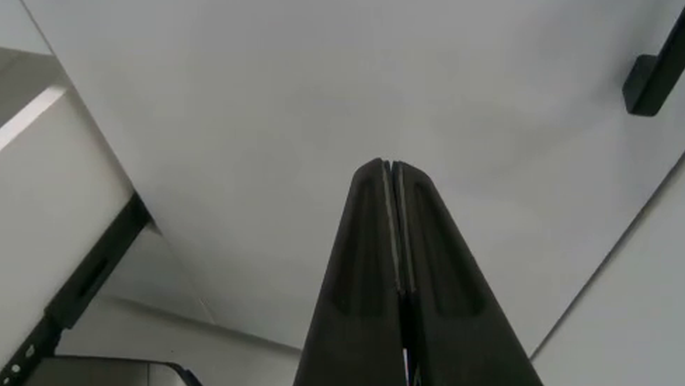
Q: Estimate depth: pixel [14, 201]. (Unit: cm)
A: Pixel [14, 201] sits 34.6 cm from the camera.
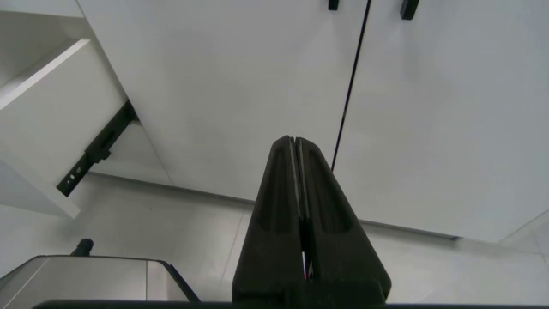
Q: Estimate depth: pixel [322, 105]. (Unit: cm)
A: Pixel [322, 105] sits 43.6 cm from the camera.
